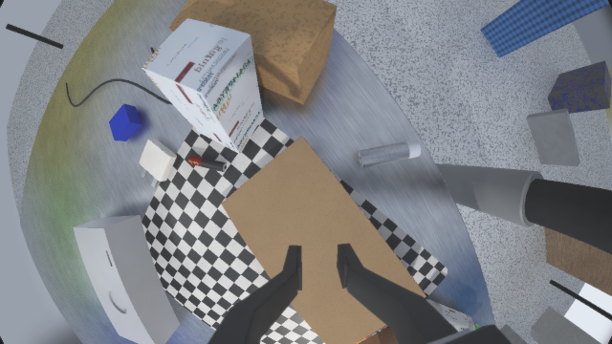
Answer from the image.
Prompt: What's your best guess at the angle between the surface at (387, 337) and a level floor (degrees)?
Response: 90

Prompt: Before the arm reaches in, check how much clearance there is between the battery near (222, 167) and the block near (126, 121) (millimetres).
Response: 100

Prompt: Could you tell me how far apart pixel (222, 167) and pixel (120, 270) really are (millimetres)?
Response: 188

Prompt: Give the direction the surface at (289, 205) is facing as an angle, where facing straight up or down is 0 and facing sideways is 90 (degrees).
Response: 16

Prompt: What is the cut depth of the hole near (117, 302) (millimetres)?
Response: 4

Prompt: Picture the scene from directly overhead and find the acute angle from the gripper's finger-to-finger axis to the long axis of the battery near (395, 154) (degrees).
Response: 11

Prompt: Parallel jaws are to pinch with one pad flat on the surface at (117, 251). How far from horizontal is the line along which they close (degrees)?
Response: 1

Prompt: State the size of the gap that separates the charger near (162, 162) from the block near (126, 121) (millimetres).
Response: 35

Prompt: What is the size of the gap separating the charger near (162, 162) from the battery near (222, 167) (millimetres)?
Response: 23

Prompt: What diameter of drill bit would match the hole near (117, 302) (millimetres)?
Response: 37

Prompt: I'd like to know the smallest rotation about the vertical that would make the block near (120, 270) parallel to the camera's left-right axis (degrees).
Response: 82

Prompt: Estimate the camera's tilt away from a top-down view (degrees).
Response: 4

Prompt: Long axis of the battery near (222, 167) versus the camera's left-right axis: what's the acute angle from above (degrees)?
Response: 12

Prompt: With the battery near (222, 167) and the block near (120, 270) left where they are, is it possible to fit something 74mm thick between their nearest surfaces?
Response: Yes.

